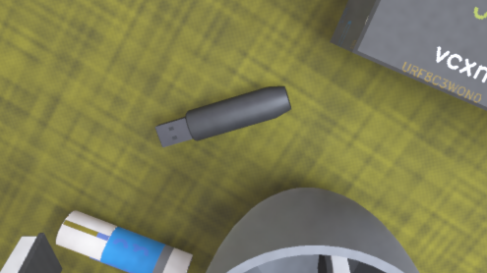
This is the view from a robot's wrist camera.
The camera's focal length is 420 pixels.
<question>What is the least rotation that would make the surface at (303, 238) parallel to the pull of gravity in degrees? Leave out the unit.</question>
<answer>0</answer>
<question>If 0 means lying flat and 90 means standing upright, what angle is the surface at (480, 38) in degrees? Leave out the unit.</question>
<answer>0</answer>
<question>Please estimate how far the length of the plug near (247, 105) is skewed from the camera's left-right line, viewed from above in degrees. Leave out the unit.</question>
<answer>18</answer>
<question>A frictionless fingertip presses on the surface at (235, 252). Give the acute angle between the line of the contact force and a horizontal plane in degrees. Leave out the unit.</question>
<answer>1</answer>
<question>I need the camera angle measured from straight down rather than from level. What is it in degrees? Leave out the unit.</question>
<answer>16</answer>
